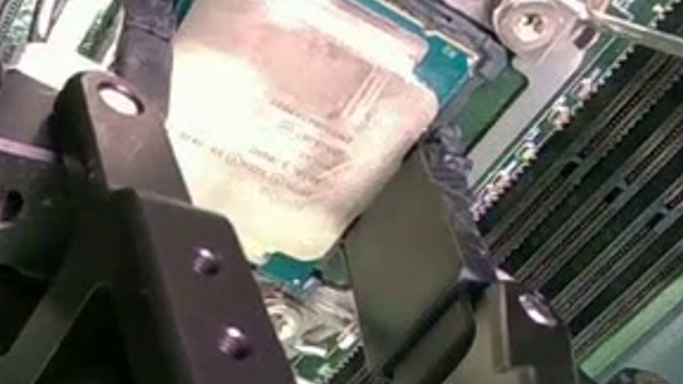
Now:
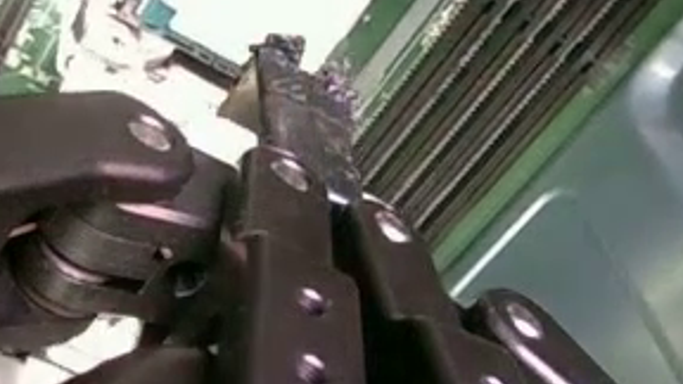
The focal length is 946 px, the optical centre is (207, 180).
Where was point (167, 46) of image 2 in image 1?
hidden
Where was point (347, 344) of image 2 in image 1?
on the gripper
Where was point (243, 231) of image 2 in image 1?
on the gripper
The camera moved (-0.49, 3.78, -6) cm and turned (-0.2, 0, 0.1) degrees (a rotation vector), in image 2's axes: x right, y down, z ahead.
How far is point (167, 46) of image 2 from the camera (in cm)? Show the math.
Match in image 1: hidden, so can't triangulate
Estimated depth ≈ 22.4 cm
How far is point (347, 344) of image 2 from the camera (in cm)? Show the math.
Match in image 1: it moves with the camera, so can't triangulate
Estimated depth ≈ 9.0 cm
